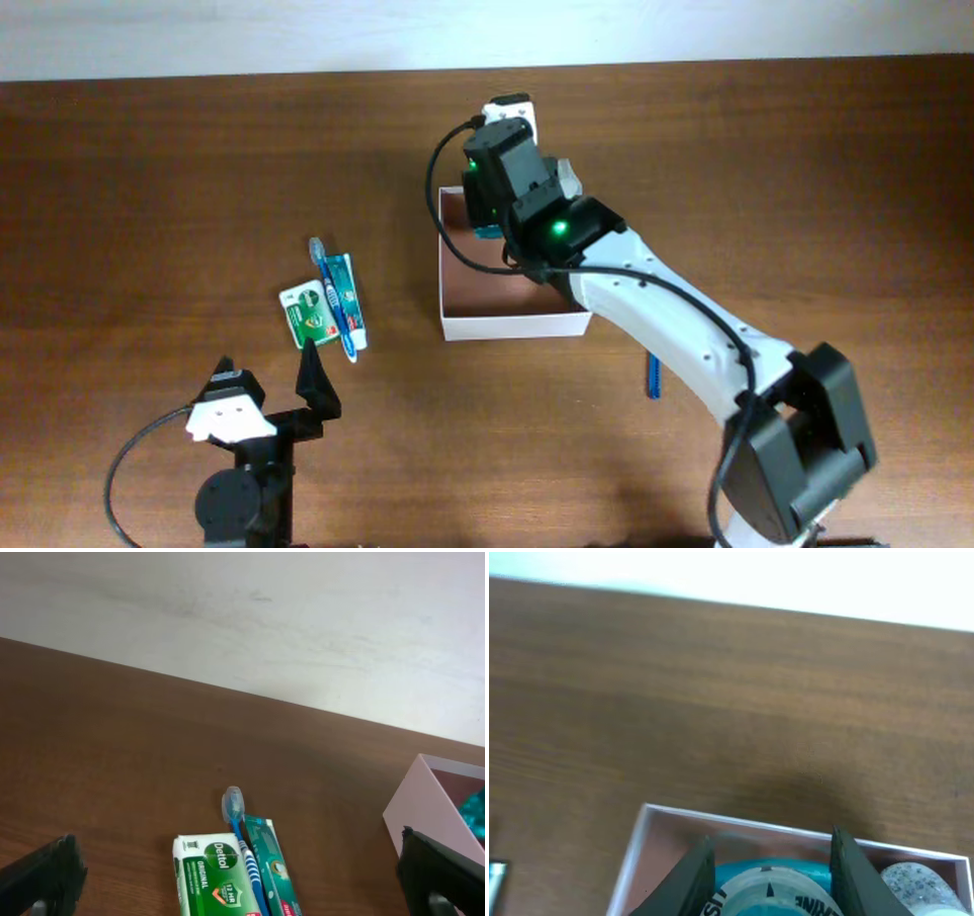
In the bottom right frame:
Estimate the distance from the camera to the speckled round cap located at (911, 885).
16.2 cm
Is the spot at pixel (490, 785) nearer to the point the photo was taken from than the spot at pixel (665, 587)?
yes
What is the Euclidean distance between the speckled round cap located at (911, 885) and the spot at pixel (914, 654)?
27.7 cm
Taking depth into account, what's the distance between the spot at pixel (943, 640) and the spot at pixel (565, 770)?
42.9 cm
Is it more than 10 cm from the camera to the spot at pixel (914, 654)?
yes
